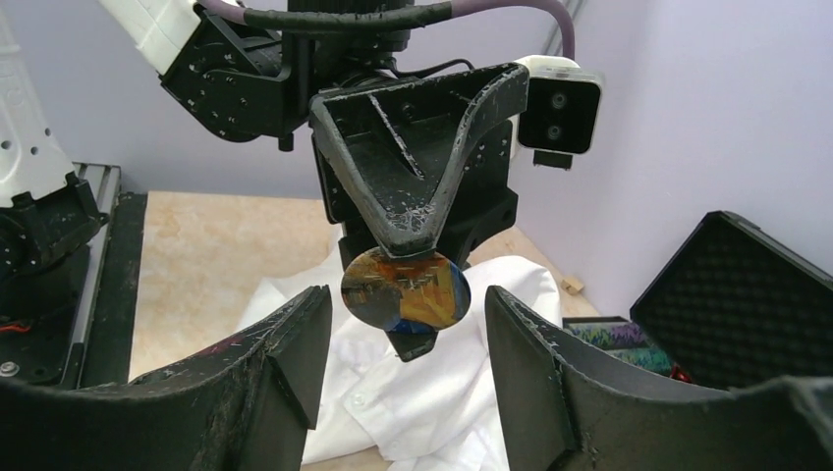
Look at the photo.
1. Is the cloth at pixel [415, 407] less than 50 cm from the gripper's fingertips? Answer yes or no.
Yes
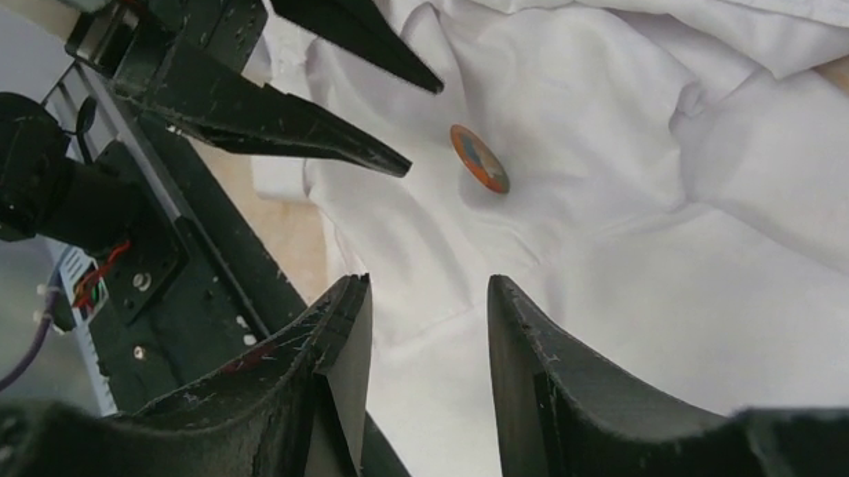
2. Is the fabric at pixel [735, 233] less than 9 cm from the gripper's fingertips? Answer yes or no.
No
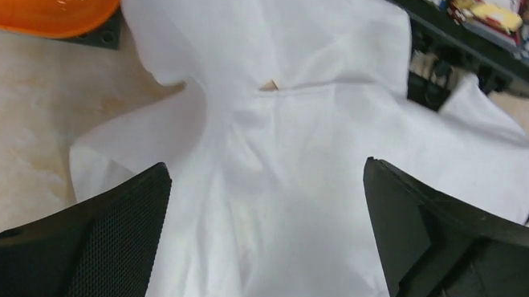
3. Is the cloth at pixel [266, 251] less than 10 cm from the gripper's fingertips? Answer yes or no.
No
